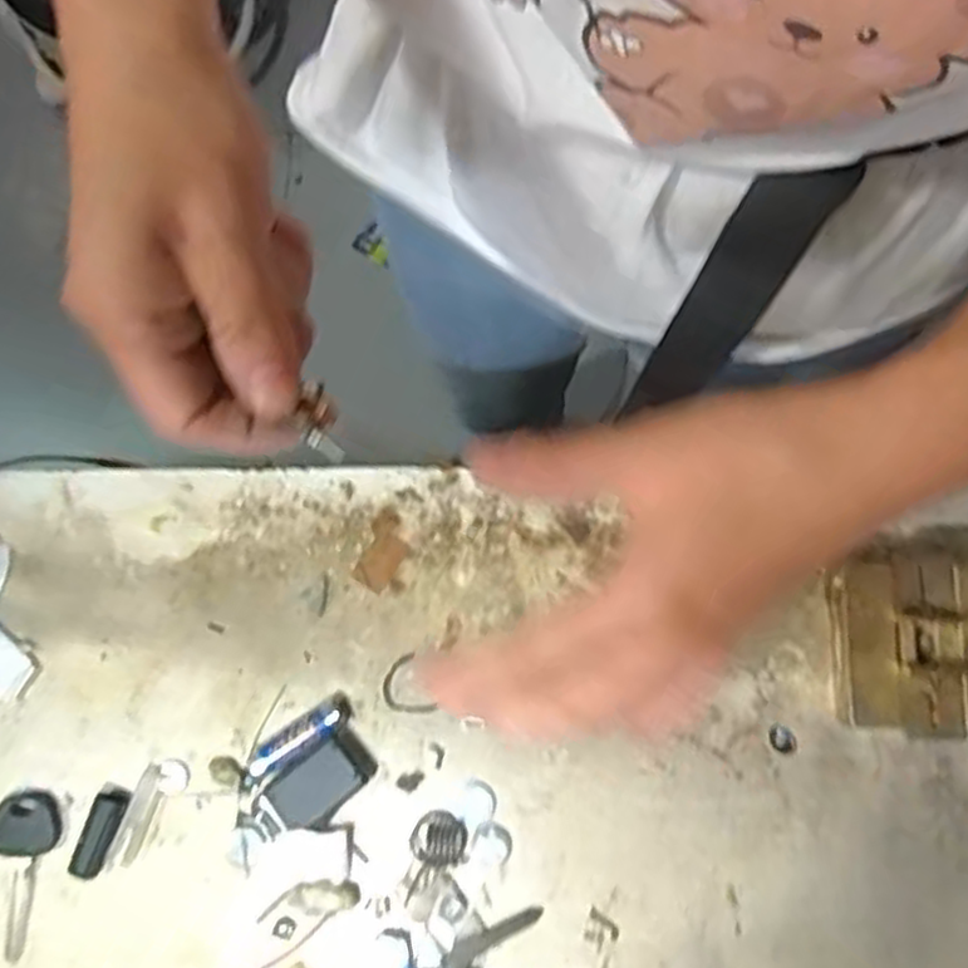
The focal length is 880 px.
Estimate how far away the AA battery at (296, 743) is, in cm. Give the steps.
Opposite edges: (246, 772), (346, 701)
True size ≈ 6.0 cm
Size in the image = sqrt((346 - 246)^2 + (772 - 701)^2) = 123 px
Depth = focal length * true size / size in the image = 880 * 6.0 / 123 = 42.9 cm
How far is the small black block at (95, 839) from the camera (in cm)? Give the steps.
Opposite edges: (117, 787), (79, 880)
True size ≈ 4.8 cm
Size in the image = sqrt((117 - 79)^2 + (880 - 787)^2) = 100 px
Depth = focal length * true size / size in the image = 880 * 4.8 / 100 = 42.2 cm
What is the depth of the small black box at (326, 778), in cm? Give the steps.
Opposite edges: (275, 821), (367, 749)
True size ≈ 5.6 cm
Size in the image = sqrt((367 - 275)^2 + (821 - 749)^2) = 117 px
Depth = focal length * true size / size in the image = 880 * 5.6 / 117 = 42.1 cm
